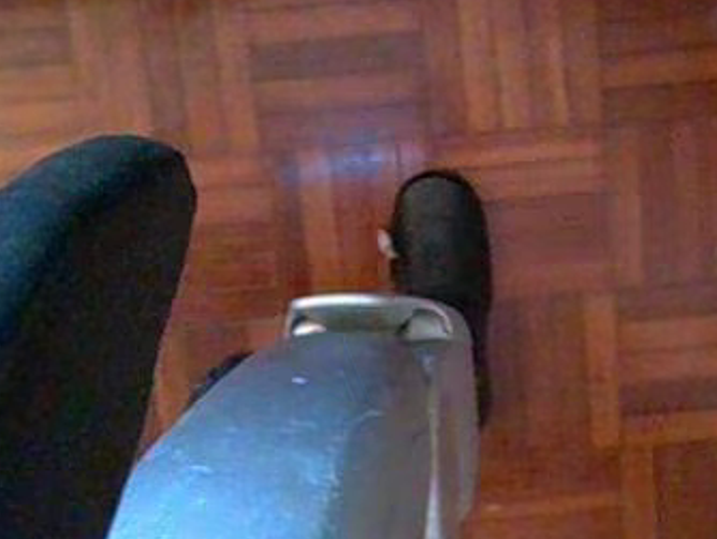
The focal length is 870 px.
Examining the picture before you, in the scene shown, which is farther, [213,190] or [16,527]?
[213,190]

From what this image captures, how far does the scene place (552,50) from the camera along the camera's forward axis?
2.078 ft

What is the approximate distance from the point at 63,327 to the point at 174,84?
62.1 cm

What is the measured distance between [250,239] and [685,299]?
13.57 inches

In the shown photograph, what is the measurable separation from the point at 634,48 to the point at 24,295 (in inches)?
24.75

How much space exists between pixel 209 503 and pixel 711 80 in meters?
0.57

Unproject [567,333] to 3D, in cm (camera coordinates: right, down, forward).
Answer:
(16.6, 5.1, 67.8)

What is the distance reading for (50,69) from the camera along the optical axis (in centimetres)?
67.6

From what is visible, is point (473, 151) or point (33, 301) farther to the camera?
point (473, 151)

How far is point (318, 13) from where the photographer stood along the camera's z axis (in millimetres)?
647

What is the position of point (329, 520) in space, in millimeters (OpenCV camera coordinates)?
(-5, 49, 176)

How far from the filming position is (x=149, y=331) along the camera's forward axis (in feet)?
0.31

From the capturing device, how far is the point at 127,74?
26.38 inches

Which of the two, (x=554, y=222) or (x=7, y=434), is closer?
(x=7, y=434)

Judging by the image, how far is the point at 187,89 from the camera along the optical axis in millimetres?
666

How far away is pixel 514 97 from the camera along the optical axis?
644 mm

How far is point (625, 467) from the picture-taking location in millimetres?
695

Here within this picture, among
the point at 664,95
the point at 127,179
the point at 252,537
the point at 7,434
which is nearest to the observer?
the point at 7,434

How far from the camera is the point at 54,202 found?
7.8cm

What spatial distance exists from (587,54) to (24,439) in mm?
622

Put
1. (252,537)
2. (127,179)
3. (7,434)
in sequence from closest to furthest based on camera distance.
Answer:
(7,434)
(127,179)
(252,537)

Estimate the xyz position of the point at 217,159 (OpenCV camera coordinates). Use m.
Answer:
(-0.104, -0.084, 0.672)
